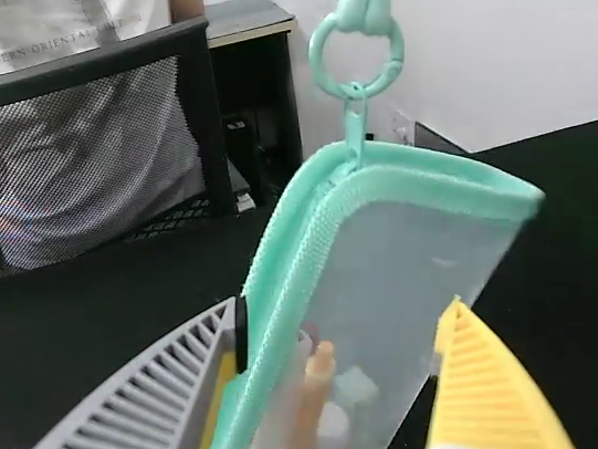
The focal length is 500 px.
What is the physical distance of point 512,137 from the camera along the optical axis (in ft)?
4.122

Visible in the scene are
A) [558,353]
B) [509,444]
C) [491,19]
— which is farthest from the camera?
[491,19]

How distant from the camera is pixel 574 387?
1.150 feet

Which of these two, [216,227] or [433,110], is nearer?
[216,227]

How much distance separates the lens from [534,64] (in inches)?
43.82

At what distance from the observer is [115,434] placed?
0.270ft

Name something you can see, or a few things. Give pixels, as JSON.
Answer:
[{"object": "orange pen", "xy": [314, 393]}, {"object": "ring clasp", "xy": [320, 55]}]

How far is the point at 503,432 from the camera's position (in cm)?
8.7

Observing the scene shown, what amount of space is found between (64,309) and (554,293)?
44.4 centimetres

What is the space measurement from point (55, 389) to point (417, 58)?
4.542 ft

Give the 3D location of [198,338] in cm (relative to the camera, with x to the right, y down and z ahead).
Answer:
(-2.3, 2.7, 11.6)

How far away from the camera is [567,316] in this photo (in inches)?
15.82

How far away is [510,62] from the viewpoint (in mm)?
1176

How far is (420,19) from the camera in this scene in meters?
1.430

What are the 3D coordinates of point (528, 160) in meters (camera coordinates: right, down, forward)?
(0.264, -0.073, 0.601)

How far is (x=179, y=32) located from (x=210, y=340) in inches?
23.45

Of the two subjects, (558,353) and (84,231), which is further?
(84,231)

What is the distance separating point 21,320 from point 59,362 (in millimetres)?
87
